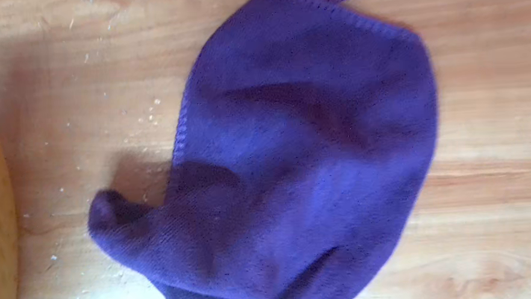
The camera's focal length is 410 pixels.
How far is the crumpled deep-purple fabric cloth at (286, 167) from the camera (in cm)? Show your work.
Actual size ≈ 13.9 cm
Edge pixels: (184, 93), (396, 247)
Size in the image = √((396 - 184)² + (247 - 93)²) = 262 px
Distance = focal length · actual size / size in the image = 410 · 13.9 / 262 = 21.8 cm
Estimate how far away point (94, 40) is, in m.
0.23
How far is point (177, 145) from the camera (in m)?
0.23
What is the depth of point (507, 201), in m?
0.22
